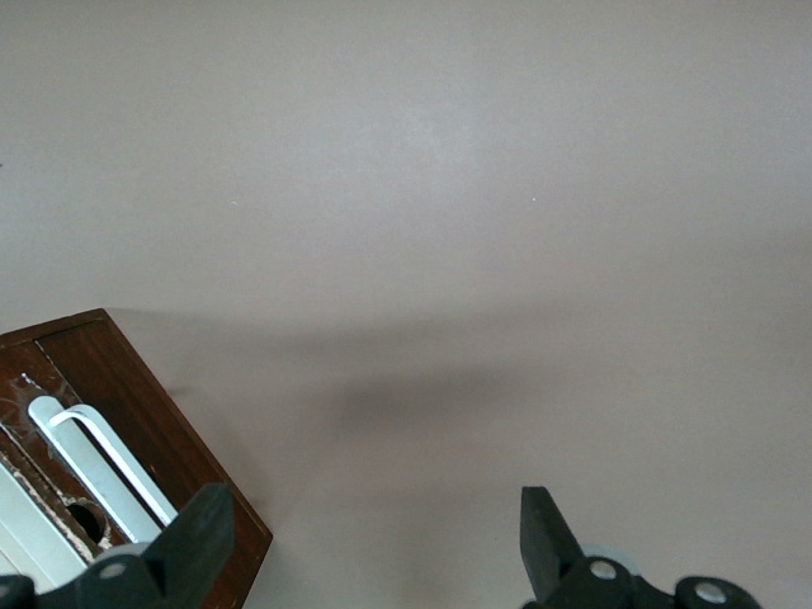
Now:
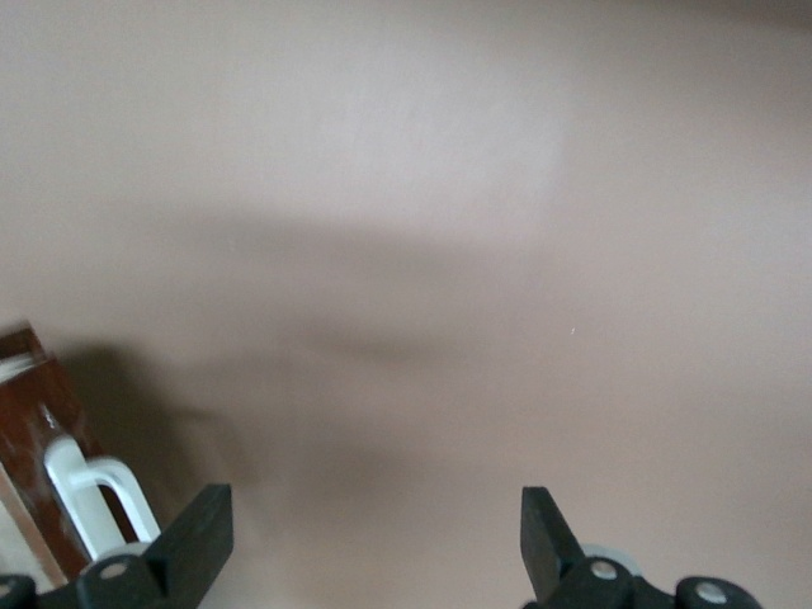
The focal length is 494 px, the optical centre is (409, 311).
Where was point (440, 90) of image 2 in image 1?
[362, 19]
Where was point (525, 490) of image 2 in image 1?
on the gripper
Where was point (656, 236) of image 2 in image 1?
[588, 86]
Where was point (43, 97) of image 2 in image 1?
[74, 119]
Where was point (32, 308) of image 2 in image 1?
[101, 290]
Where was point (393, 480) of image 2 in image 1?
[422, 374]
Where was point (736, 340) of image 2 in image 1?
[701, 162]
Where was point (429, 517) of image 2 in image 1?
[464, 403]
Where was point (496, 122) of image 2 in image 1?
[415, 31]
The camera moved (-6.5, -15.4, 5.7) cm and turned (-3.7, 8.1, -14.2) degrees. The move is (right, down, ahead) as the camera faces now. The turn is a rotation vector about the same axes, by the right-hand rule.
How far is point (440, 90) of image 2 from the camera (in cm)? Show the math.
Same point in image 1: (362, 19)
Lens distortion: small
Corrected for the turn = (362, 19) rotated by (3.7, -8.1, 14.2) degrees = (370, -42)
Shift in y = -42 - 90 = -132 px
Pixels from centre = -42 - 311 = -353 px
Depth = (focal length × move down - pixels from centre × move ahead) / shift = (494 × (-15.4) - (-353) × 5.7) / (-132) = (-7607.6 - (-2012.1)) / (-132) = -5595.5 / (-132) = 42.4 cm
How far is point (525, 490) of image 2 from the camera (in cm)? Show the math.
Same point in image 1: it moves with the camera, so can't triangulate
Estimated depth ≈ 15.0 cm
